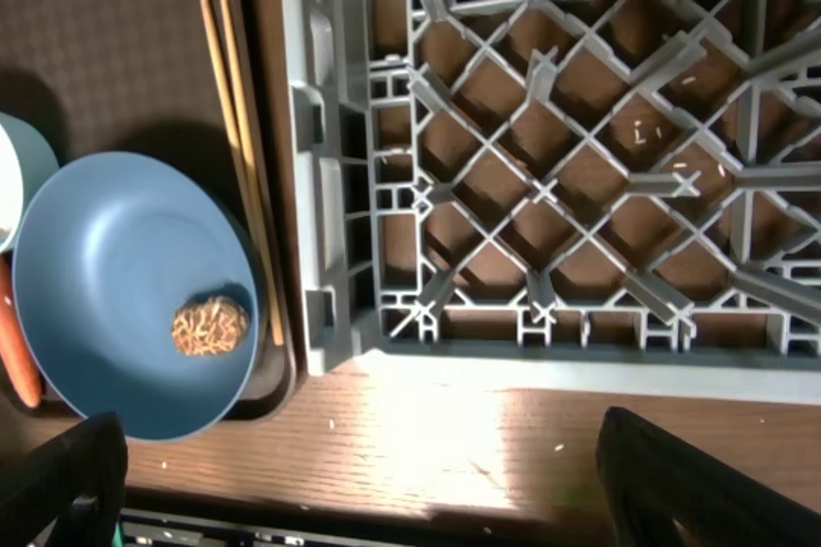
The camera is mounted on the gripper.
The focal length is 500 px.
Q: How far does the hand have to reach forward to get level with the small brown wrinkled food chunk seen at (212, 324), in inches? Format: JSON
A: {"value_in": 9}
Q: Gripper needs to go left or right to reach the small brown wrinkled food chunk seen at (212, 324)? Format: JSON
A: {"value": "left"}
